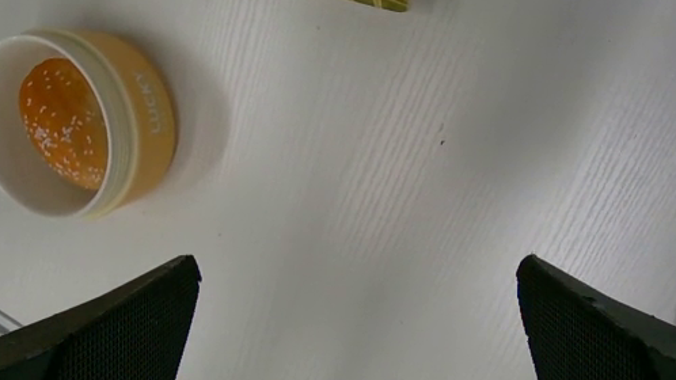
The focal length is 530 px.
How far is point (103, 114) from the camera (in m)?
0.288
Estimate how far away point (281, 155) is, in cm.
32.4
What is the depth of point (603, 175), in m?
0.269
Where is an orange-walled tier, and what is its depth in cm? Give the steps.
Position in the image: (69, 120)
Edge pixels: (73, 31), (73, 215)
Size in the image = 215 − 31 = 184 px
Actual size ≈ 10.8 cm
Distance from the camera = focal length × actual size ÷ size in the image = 530 × 10.8 ÷ 184 = 31.1 cm
